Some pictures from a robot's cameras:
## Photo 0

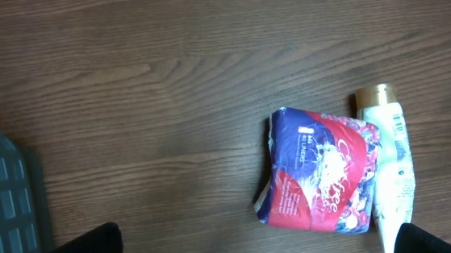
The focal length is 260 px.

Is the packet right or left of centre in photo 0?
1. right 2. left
1
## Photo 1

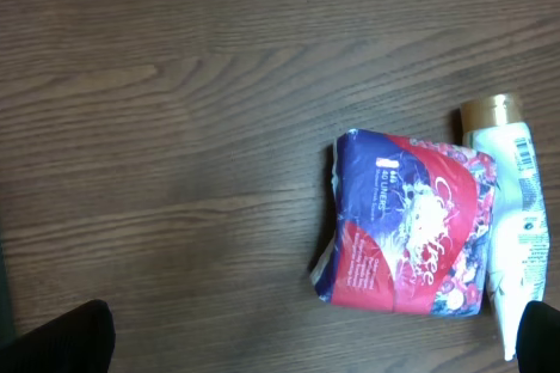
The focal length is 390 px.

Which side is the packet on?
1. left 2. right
2
